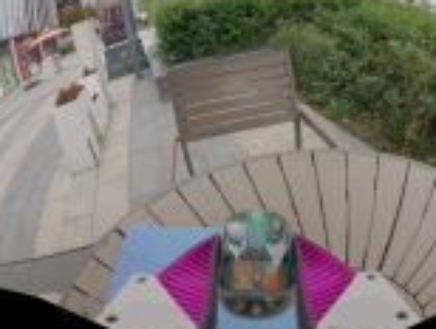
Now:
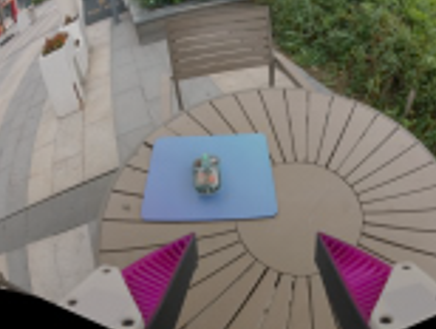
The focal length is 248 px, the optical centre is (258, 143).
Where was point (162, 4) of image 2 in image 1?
[183, 59]
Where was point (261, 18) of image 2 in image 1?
[281, 64]
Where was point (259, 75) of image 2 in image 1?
[285, 132]
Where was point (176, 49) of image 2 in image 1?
[183, 105]
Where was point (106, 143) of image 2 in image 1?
[118, 206]
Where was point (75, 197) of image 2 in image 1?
[82, 259]
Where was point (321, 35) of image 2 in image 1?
[350, 83]
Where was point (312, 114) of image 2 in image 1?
[354, 186]
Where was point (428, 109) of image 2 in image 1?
out of view
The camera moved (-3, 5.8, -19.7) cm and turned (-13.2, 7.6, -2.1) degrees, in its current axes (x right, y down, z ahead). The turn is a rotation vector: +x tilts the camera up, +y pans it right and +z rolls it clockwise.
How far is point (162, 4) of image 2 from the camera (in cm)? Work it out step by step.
Same point in image 1: (183, 59)
Lens distortion: too large to triangulate
Estimated depth ≈ 277.8 cm
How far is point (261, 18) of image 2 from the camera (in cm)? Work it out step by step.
Same point in image 1: (281, 64)
Lens distortion: too large to triangulate
Estimated depth ≈ 104.8 cm
